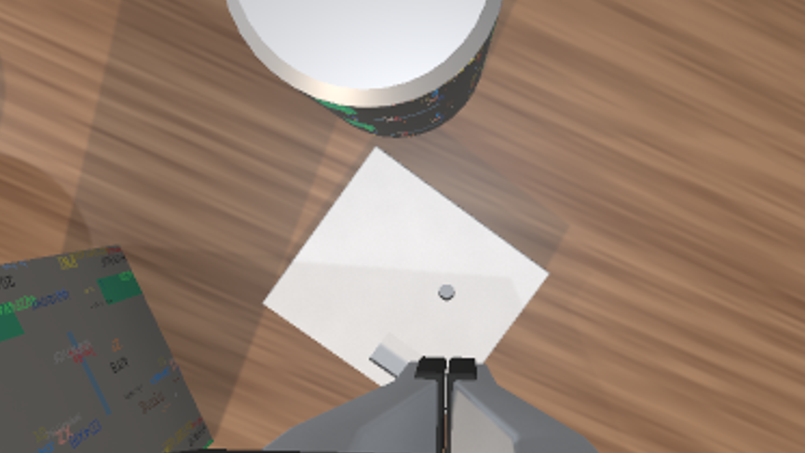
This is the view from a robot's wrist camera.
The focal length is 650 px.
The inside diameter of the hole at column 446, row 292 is 0.7cm.
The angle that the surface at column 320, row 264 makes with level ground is 0 degrees.
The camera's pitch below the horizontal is 85 degrees.
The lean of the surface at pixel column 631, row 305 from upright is 90 degrees.
